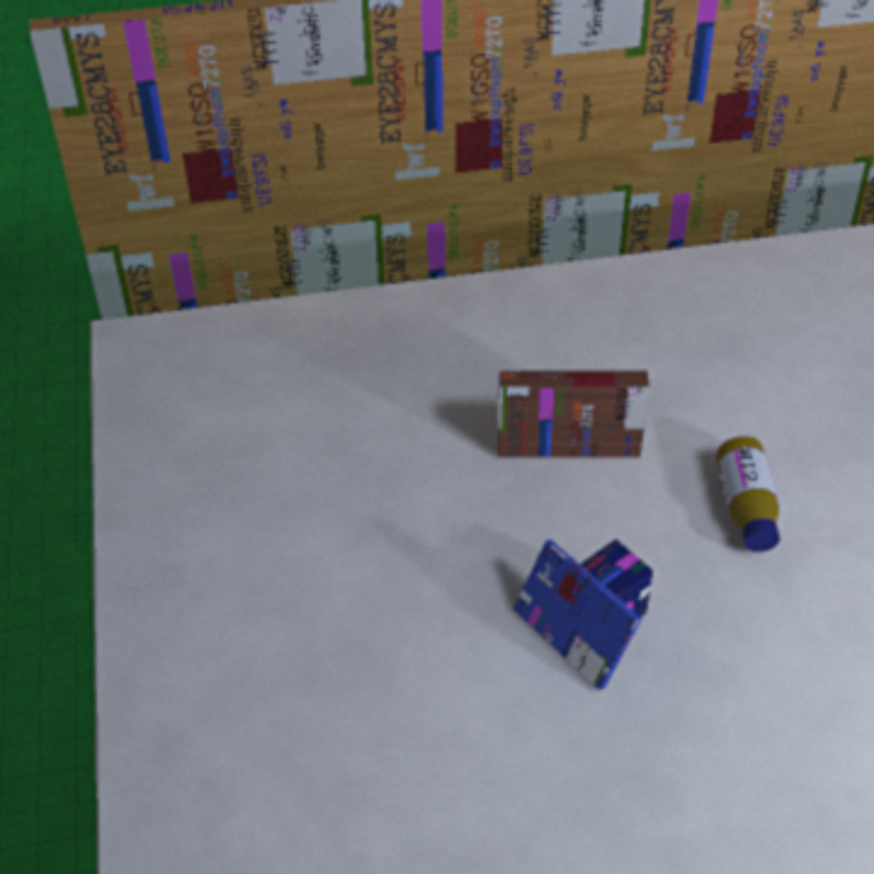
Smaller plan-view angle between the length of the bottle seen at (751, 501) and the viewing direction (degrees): 2
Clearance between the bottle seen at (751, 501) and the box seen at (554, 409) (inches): 2.6
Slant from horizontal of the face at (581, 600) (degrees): 62
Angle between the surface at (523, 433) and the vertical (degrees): 0
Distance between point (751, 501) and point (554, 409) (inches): 7.3
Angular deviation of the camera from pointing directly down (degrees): 43
